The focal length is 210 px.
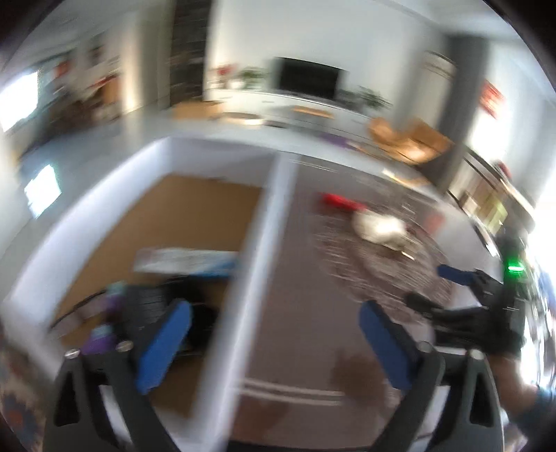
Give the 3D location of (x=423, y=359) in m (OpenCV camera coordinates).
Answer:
(0.061, 0.054, 0.060)

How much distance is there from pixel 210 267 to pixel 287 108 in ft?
9.940

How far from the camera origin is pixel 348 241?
39.6 centimetres

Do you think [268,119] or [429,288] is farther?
[268,119]

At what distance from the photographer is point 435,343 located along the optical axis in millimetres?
244

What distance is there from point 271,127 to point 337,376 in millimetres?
2843

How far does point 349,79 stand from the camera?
2.453 metres

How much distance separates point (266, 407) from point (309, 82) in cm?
339.9

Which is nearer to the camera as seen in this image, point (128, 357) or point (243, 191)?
point (128, 357)

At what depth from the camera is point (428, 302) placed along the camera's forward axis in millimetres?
165

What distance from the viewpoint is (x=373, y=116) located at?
269.2 centimetres

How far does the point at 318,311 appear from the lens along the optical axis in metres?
0.279

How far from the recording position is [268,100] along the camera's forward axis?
2740 millimetres

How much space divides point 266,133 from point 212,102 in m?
1.110

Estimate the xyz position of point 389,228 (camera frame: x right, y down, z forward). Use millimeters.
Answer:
(231, 3, 400)

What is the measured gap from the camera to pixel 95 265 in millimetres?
258

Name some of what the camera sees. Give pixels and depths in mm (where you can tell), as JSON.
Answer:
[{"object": "dark patterned table cover", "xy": [313, 313], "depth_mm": 277}, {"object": "white box", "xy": [258, 226]}, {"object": "grey pillar", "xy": [459, 104]}, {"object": "black screen", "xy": [308, 82], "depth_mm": 2603}]

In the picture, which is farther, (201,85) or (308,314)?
(201,85)
